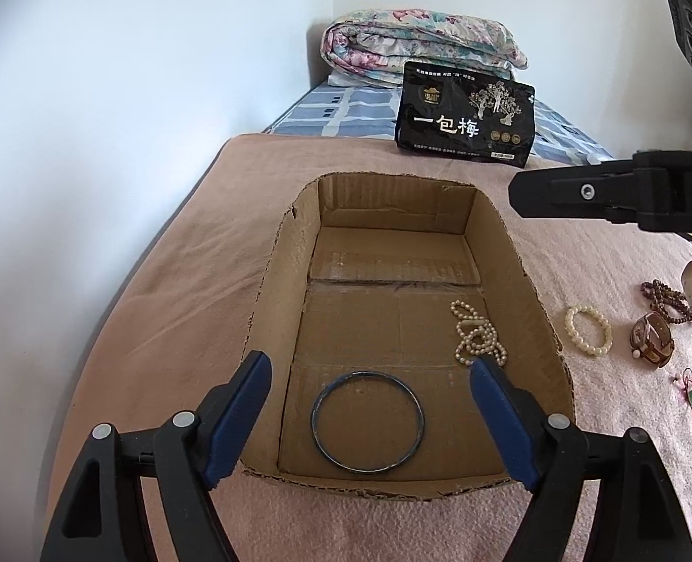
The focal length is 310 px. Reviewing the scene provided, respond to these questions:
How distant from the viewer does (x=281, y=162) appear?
1.445ft

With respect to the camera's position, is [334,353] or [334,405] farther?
[334,353]

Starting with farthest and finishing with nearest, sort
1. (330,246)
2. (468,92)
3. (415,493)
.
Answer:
(468,92) → (330,246) → (415,493)

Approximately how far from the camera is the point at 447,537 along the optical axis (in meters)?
0.130

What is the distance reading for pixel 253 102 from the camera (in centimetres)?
55.6

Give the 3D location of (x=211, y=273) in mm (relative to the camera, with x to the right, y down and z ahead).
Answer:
(-129, -7, 281)

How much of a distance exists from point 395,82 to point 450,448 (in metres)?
1.089

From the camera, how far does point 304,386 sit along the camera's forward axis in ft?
0.659

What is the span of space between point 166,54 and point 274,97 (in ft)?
1.418

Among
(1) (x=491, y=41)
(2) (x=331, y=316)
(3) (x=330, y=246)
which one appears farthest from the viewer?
(1) (x=491, y=41)

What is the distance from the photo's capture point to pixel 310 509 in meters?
0.147

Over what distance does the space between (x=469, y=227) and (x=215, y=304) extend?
9.95 inches

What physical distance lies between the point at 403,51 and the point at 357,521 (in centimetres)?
117.1

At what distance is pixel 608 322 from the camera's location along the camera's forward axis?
22.3 centimetres

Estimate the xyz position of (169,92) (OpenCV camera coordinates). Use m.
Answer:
(-0.236, -0.242, 0.303)

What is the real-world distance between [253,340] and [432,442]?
4.88 inches

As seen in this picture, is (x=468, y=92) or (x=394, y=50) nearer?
(x=468, y=92)

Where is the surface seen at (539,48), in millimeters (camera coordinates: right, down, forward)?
(952, -1179, 1001)

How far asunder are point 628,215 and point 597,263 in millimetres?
316

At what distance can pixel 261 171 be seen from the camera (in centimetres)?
42.3

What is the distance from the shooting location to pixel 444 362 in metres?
0.210

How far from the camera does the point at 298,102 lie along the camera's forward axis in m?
0.837

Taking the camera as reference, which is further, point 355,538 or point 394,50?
point 394,50
